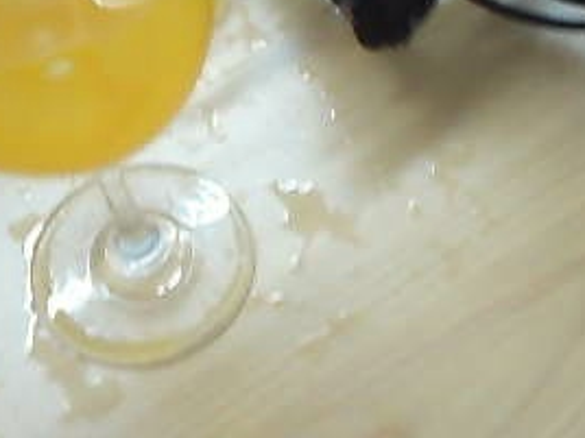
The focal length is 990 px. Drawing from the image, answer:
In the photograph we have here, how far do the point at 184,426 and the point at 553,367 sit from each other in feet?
0.395

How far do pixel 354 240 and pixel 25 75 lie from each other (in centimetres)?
18.0

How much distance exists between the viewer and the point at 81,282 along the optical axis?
1.118 feet

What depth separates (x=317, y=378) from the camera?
1.064ft

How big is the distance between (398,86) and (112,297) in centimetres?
13.1

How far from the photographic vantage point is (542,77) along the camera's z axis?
37.4 centimetres

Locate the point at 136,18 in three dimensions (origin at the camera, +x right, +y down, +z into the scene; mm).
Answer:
(-29, -38, 187)

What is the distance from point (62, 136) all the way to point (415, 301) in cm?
16.5

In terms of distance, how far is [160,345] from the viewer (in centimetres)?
33.1

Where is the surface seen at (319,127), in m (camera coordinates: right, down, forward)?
(0.010, -0.034, 0.367)

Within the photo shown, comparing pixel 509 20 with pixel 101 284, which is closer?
pixel 101 284

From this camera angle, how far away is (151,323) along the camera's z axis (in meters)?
0.334

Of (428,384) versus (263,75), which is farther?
(263,75)

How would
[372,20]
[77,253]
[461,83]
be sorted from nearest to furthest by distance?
[372,20], [77,253], [461,83]

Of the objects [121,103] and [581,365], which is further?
[581,365]

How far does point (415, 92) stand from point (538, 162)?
0.176ft

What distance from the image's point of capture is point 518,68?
0.376 metres

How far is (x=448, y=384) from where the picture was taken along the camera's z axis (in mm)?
322

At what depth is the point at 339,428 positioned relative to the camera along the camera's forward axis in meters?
0.317

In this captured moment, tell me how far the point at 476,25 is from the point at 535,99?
0.040 meters

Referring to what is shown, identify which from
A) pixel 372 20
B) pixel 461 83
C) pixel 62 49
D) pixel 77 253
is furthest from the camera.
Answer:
pixel 461 83

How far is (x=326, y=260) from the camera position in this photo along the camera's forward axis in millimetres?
343

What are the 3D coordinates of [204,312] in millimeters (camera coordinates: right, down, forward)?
(-29, 31, 335)
